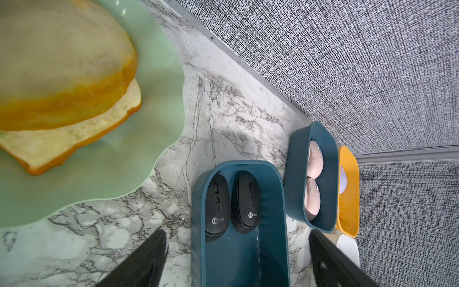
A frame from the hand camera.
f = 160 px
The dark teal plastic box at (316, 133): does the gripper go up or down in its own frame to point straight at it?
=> down
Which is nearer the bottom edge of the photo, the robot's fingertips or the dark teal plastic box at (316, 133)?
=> the robot's fingertips
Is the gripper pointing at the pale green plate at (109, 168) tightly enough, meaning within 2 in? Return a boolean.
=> false
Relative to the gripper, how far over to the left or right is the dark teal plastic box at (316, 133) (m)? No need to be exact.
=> 0.22 m to the right
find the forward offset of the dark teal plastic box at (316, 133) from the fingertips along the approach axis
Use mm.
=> 337 mm
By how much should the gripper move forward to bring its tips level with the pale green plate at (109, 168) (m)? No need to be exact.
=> 0.08 m
